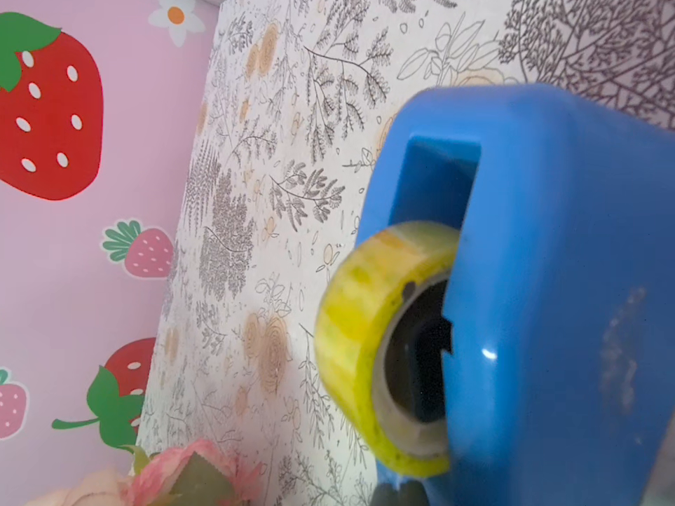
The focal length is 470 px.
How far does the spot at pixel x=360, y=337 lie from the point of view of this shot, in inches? 3.1 in.
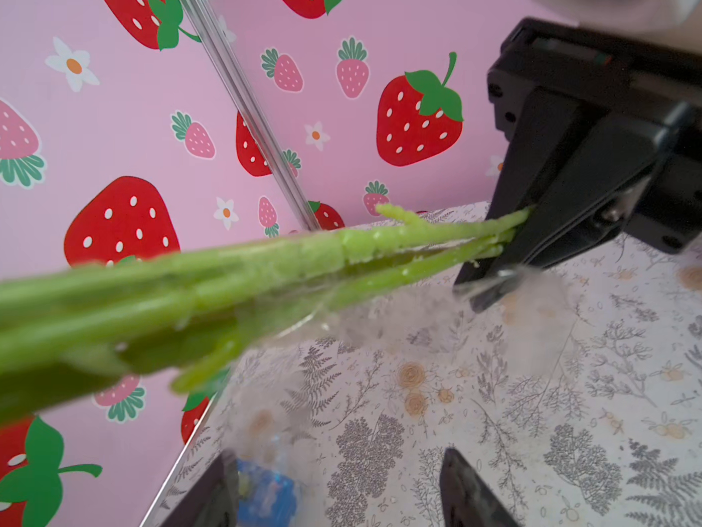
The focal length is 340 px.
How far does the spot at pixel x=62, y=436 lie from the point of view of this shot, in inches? 15.5 in.
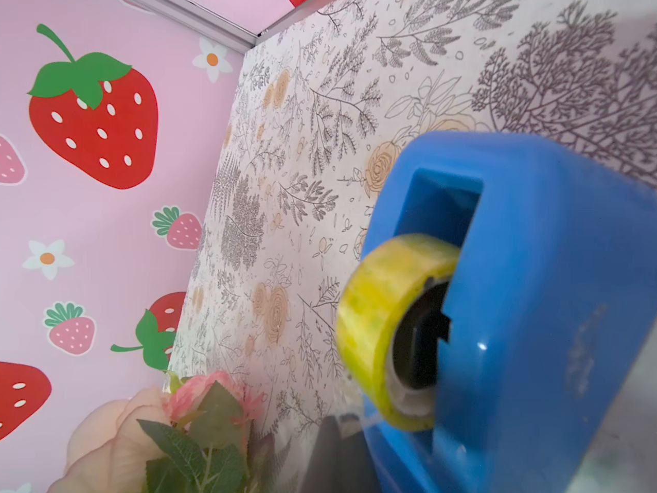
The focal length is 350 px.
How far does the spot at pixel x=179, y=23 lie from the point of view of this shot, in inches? 21.7 in.
